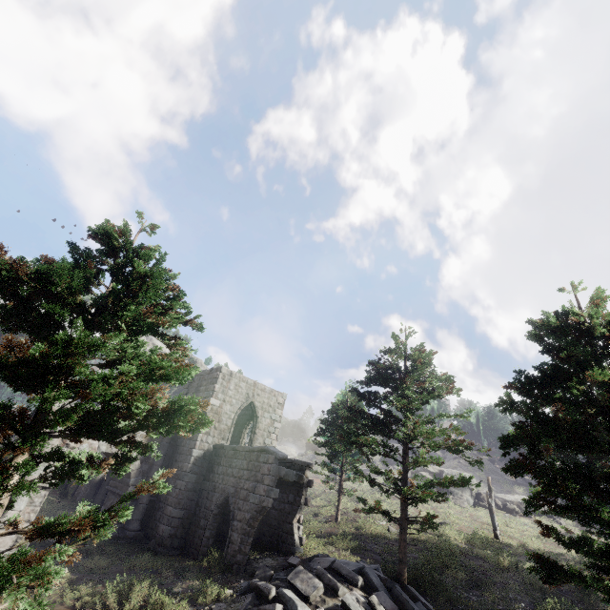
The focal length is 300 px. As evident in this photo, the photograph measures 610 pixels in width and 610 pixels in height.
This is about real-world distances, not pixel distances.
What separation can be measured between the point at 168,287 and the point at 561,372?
9925 millimetres

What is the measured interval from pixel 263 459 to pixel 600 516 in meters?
12.2

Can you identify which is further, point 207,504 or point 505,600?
point 207,504

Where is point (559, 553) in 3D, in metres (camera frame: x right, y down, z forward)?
(18.38, 17.90, 21.98)

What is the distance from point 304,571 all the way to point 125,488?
11736mm

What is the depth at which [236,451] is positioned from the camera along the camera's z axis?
16.5 metres

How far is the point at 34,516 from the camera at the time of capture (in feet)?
45.6

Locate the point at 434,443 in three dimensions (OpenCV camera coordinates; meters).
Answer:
(5.77, 6.20, 13.62)

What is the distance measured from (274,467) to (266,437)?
7.34 metres

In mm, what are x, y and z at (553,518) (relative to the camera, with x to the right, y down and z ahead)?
(30273, 26089, 37188)

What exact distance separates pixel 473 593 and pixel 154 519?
623 inches

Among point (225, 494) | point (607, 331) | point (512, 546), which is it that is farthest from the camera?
point (512, 546)

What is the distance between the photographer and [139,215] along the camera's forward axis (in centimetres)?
841

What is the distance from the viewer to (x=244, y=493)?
1462 centimetres

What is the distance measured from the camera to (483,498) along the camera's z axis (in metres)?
38.9

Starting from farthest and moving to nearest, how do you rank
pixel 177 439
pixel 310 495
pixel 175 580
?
pixel 310 495
pixel 177 439
pixel 175 580

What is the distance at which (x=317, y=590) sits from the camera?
10133 millimetres

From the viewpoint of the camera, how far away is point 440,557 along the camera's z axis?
15711 millimetres

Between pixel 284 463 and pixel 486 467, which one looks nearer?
pixel 284 463

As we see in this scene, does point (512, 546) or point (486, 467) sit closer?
point (512, 546)

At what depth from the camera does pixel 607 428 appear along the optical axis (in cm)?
634

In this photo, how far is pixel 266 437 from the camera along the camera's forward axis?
21.1 m

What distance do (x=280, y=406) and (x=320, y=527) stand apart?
8.06 meters
